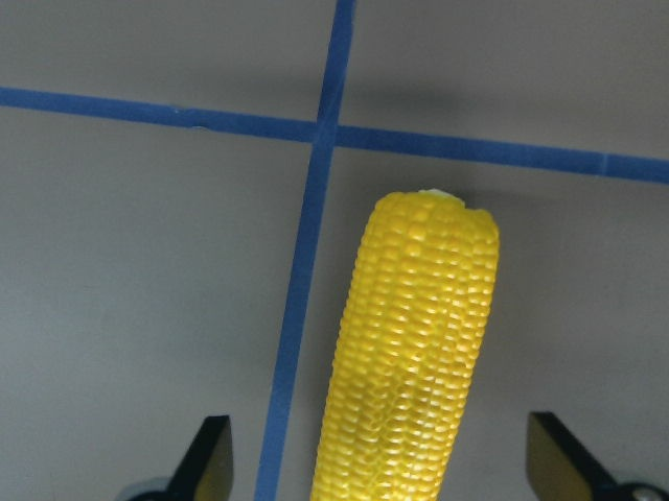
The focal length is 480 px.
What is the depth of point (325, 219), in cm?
21.4
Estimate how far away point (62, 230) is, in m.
0.236
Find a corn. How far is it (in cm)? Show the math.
Position in the image: (416, 310)
Edge pixels: (339, 336), (472, 370)
Span in pixels = sqrt((472 - 339)^2 + (370 - 336)^2) = 137 px
Real span ≈ 4.9 cm
Distance from the camera = focal length * real span / span in pixels = 480 * 4.9 / 137 = 17.2 cm
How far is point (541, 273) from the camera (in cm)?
19.7
